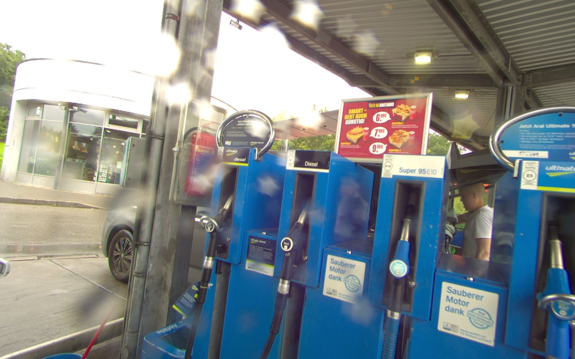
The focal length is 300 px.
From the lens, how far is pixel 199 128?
1.90m

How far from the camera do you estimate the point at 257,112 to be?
1426mm

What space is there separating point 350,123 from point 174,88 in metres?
1.29

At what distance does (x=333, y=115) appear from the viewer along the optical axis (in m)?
1.34

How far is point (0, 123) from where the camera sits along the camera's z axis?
30.0 meters

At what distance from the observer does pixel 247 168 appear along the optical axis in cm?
143

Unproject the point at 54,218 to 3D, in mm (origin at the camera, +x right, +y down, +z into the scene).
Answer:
(-5908, 752, 7457)

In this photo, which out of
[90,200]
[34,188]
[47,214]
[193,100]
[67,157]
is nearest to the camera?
[193,100]

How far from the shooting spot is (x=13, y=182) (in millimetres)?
13640

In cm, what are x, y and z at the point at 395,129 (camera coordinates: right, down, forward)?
(50, -26, 137)

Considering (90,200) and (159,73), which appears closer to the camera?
(159,73)

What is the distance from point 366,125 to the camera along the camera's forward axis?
146 centimetres

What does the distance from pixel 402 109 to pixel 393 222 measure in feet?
4.07

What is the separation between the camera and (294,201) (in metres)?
1.66

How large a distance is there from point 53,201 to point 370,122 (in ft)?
36.4

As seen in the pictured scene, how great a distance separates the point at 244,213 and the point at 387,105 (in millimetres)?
1989

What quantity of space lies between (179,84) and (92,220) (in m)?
7.48

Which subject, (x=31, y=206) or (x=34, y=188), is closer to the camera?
(x=31, y=206)

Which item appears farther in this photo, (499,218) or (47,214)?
(47,214)

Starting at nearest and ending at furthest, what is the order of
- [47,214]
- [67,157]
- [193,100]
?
[193,100]
[47,214]
[67,157]

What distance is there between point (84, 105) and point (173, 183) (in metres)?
14.5

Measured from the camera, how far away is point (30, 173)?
14721 mm

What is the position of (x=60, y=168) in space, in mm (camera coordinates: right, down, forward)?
(-9866, -802, 12782)
